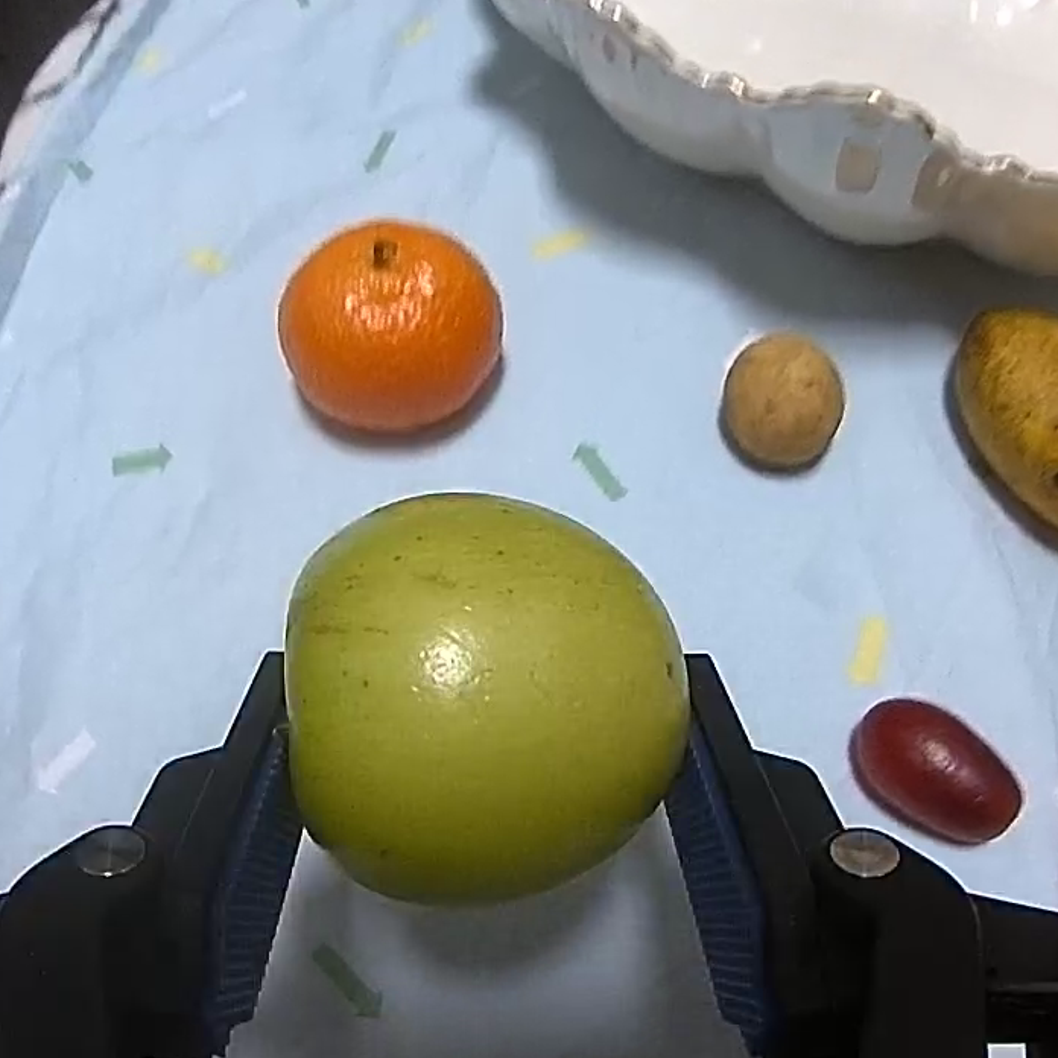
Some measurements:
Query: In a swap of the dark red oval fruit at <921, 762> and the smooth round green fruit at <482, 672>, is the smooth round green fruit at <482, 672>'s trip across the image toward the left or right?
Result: right
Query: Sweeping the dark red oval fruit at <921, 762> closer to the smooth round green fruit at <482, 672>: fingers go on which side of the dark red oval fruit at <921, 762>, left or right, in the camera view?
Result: right
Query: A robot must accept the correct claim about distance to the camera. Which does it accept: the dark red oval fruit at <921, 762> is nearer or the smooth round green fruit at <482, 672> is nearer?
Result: the smooth round green fruit is nearer
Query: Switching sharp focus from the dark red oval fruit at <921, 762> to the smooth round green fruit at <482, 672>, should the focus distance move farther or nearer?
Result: nearer
